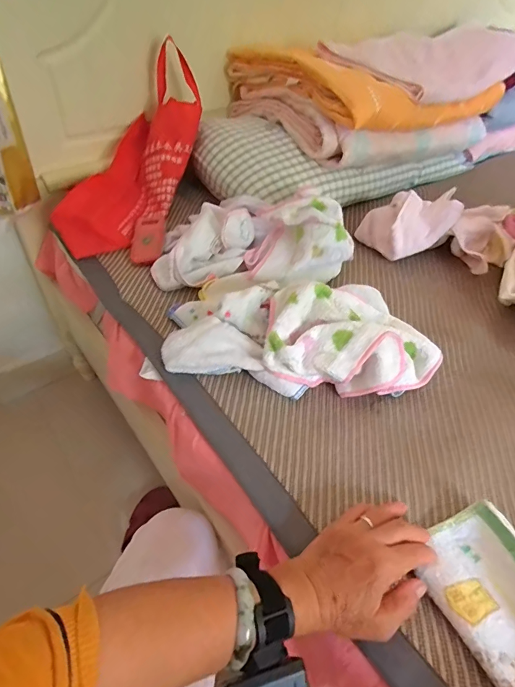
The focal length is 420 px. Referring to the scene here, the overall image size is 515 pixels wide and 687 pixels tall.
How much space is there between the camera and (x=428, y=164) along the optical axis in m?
0.96

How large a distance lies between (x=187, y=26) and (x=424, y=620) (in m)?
1.10

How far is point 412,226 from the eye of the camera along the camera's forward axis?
0.74 metres

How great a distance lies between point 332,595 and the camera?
14.23 inches

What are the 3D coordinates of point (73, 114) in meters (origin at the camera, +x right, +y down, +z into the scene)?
(-0.342, -0.428, 0.775)

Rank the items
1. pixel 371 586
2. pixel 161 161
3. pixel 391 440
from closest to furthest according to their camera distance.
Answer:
pixel 371 586 < pixel 391 440 < pixel 161 161

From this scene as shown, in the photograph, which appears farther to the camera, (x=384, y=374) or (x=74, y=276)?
(x=74, y=276)

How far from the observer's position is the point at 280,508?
0.45 m

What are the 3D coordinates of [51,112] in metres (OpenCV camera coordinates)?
(-0.361, -0.404, 0.726)

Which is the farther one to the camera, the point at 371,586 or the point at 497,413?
the point at 497,413

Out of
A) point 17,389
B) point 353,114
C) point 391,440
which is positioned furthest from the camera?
point 17,389

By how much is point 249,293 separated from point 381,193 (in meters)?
0.52

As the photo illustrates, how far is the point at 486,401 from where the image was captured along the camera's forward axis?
1.839ft

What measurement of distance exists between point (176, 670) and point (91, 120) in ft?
2.91

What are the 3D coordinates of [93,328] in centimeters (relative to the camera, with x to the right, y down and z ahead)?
(-41.4, -3.7, 105.1)

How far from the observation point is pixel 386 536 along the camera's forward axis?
0.40 meters

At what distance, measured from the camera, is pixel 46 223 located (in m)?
0.80

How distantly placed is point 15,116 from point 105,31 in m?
0.23

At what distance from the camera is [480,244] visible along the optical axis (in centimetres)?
78.0

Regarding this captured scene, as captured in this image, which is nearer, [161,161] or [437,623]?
[437,623]

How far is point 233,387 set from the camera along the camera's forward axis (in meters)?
0.56

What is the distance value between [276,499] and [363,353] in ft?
0.69

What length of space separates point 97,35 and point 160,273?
0.46 m
